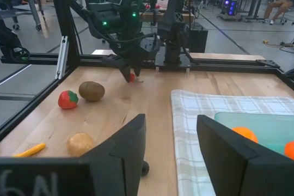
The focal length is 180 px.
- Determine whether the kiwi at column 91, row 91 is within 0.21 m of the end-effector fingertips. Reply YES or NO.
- NO
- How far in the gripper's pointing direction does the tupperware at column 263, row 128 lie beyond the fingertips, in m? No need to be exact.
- Around 0.19 m
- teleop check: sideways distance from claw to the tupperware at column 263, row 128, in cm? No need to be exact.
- Right by 19 cm
